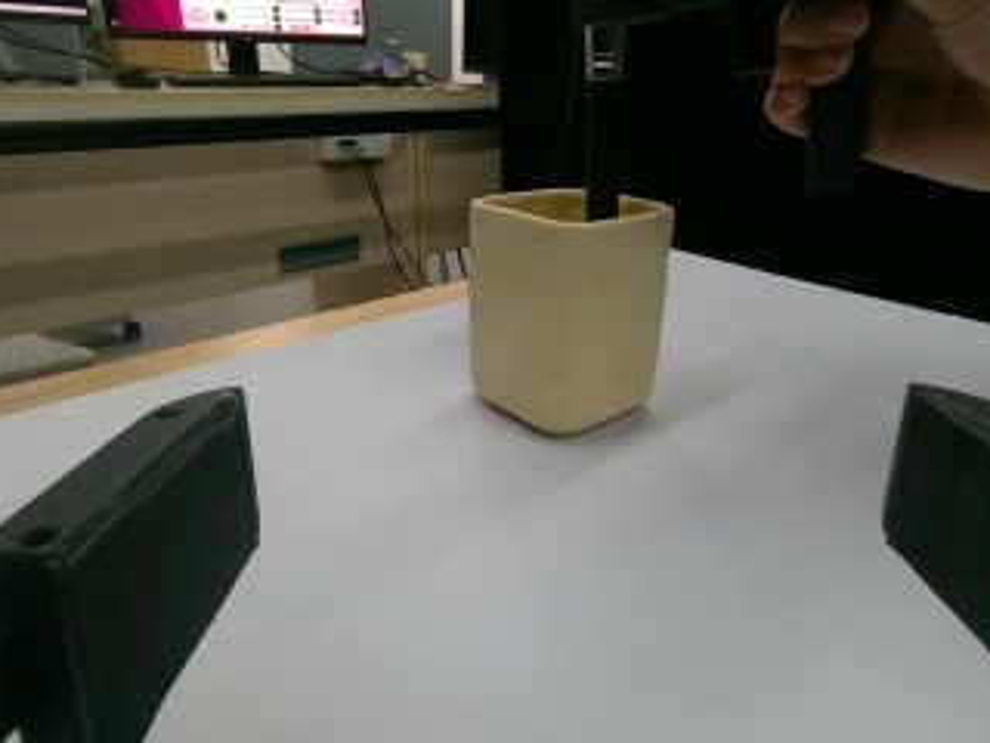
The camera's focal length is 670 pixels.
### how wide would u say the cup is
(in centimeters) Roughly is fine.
about 10 cm

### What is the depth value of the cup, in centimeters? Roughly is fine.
about 30 cm

